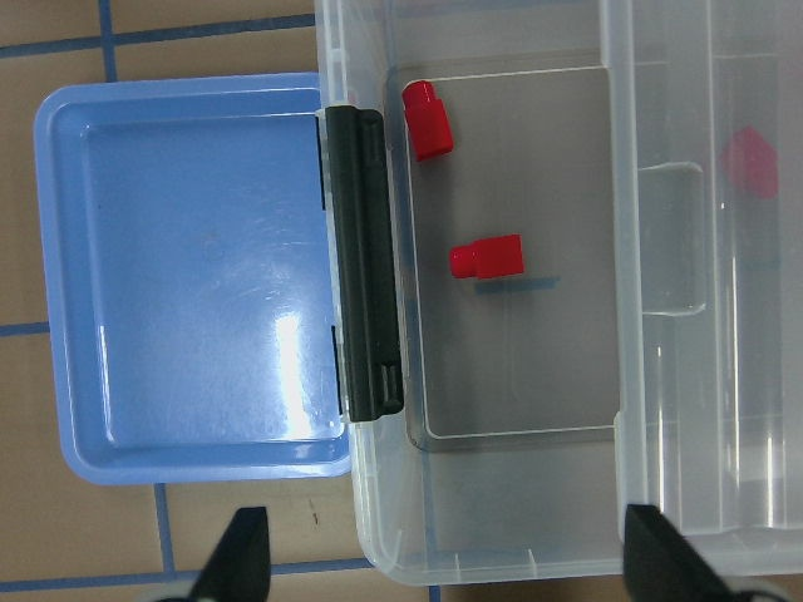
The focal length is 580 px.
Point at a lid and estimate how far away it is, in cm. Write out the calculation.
Position in the image: (185, 218)
Edge pixels: (173, 81), (206, 479)
Apparent span = √((206 − 173)² + (479 − 81)²) = 399 px
Real span ≈ 33.6 cm
Depth = focal length × real span / apparent span = 580 × 33.6 / 399 = 48.8 cm
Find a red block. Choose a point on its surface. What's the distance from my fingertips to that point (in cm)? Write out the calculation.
Where the fingertips would meet: at (449, 511), depth ≈ 16.0 cm
Red block: at (489, 257), depth ≈ 46.4 cm
Ahead = object depth − fingertip depth = 46.4 − 16.0 = 30.4 cm
Right of the fingertips ≈ 5.5 cm
Down from the fingertips ≈ -9.3 cm
Straight-line distance = √(ahead² + right² + down²) = √(30.4² + 5.5² + (-9.3)²) = 32.3 cm
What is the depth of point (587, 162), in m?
0.493
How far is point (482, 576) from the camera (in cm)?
34.3
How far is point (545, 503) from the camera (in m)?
0.514
